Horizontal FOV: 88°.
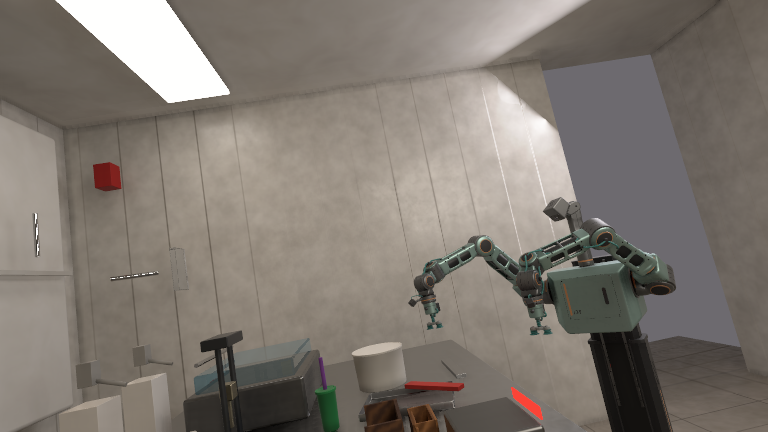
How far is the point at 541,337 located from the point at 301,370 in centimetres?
205.0

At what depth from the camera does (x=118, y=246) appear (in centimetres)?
301.7

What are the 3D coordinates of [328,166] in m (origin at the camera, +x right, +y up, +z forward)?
(-0.450, 0.402, 3.207)

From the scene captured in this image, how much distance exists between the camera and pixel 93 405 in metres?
1.321

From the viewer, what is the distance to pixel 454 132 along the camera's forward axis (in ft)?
10.870

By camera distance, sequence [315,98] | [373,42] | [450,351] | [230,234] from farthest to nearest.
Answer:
[315,98] > [230,234] > [373,42] > [450,351]

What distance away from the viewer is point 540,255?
1.439 m

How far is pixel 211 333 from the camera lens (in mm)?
2957

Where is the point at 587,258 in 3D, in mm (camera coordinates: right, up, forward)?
(878, -183, 1705)

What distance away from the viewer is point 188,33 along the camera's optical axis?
90.33 inches

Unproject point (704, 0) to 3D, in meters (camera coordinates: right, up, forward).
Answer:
(2.458, 1.652, 3.031)

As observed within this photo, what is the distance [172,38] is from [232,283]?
5.611 ft

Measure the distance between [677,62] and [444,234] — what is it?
2.653 m

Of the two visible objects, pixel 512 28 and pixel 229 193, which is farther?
pixel 229 193

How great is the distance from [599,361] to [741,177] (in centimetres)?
250.0

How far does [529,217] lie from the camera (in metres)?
3.235

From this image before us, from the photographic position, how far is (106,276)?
2.978 meters

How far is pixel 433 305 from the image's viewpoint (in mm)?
1627

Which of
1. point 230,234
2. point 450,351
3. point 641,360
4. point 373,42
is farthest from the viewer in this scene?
point 230,234

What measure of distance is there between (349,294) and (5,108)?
8.651 feet

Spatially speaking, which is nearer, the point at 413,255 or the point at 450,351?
the point at 450,351

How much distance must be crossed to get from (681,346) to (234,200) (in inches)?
193.86

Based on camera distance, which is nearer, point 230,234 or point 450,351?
point 450,351
